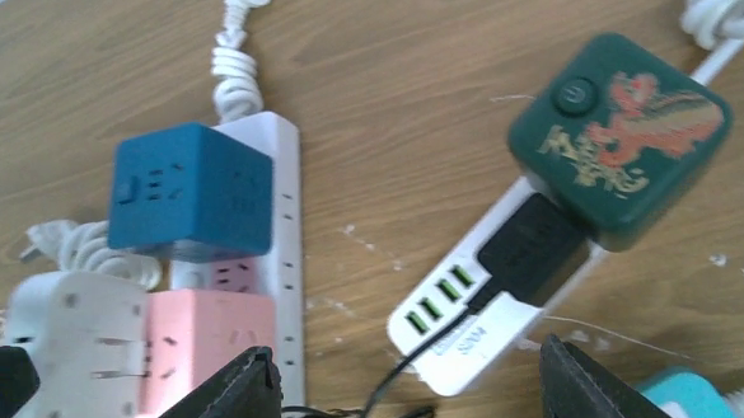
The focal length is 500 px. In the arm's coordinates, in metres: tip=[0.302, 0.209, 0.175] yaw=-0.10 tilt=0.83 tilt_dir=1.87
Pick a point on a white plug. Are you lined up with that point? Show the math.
White plug: at (78, 323)
Where the gripper would land if it went straight down: (542, 360)
Gap right in the picture ≈ -0.154 m
Gap up in the picture ≈ 0.016 m
Picture right, in the arm's axes = (cos(yaw), sin(yaw)) = (cos(-0.10), sin(-0.10)) = (0.995, -0.100)
Picture up, in the arm's axes = (-sin(yaw), cos(yaw)) = (0.100, 0.995)
Move = gap right × picture right + gap up × picture up = -0.154 × (0.995, -0.100) + 0.016 × (0.100, 0.995) = (-0.152, 0.031) m
Goal = tip + move = (0.302, 0.209) + (-0.152, 0.031) = (0.150, 0.240) m
Distance to move = √((-0.152)² + 0.031²) = 0.155 m
Lined up (within 0.02 m)? 0.155 ≥ 0.02, so no
